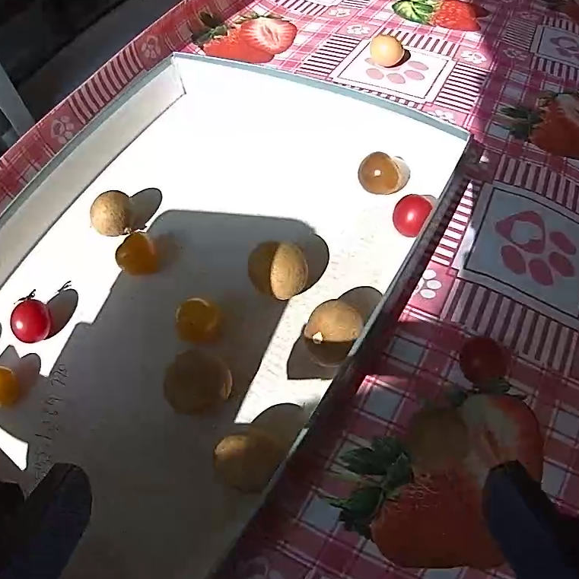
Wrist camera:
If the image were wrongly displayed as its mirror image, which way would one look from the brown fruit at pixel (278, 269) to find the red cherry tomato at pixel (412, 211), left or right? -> left
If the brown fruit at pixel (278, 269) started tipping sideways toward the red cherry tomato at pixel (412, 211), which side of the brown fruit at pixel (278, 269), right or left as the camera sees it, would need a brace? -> right
